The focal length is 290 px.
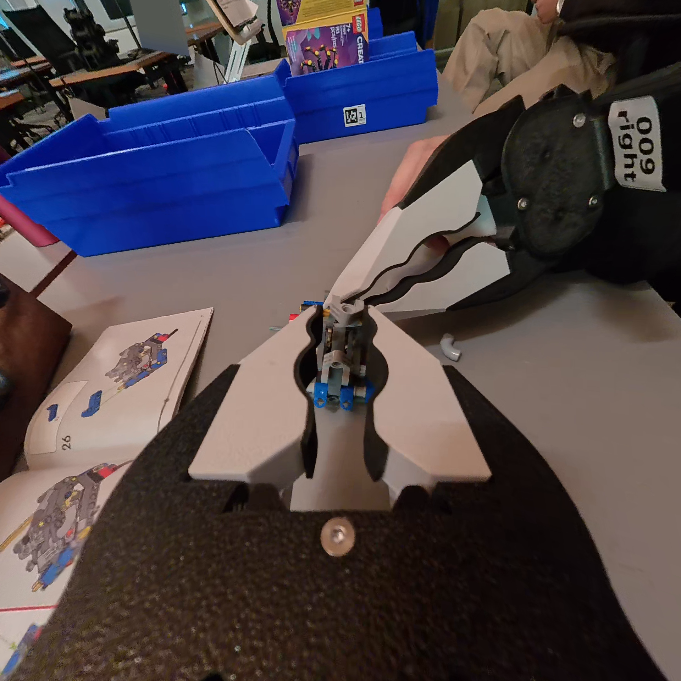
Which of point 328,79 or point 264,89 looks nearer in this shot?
point 264,89

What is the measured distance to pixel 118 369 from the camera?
0.742ft

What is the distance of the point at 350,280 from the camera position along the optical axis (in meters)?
0.154

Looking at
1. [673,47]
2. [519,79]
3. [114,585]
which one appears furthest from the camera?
[519,79]

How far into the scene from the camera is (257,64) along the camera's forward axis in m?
1.226

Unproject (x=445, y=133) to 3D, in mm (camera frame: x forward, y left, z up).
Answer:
(492, -181, 356)

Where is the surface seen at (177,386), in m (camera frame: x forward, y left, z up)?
(0.205, 0.117, -0.033)

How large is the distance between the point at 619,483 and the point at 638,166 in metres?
0.151

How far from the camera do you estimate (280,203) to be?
31.2 cm

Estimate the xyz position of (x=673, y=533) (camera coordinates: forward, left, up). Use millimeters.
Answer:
(128, -149, -86)

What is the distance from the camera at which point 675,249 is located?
18.4 cm

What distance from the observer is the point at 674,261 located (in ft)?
0.622

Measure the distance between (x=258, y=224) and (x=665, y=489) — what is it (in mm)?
381

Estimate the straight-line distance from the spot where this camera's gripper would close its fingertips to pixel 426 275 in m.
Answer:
0.056

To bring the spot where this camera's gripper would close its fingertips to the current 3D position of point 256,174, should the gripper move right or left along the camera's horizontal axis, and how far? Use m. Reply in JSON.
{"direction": "left", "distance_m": 0.084}

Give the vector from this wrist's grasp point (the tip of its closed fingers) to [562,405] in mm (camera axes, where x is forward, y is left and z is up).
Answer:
(16, -131, -53)

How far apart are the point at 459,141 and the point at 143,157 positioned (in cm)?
28.4

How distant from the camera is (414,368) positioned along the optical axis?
3.75 inches

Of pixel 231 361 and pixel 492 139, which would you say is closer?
pixel 492 139

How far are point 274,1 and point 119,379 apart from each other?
5.819 m

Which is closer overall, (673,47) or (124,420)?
(124,420)

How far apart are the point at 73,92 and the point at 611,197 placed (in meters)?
3.627

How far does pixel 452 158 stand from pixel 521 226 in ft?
0.170

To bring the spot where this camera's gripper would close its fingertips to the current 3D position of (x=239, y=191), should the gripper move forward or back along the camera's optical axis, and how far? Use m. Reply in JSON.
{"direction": "forward", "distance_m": 0.146}

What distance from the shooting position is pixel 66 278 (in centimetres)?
34.0

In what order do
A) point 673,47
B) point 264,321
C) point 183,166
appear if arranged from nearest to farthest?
point 264,321 → point 183,166 → point 673,47

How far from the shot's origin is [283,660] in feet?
0.124
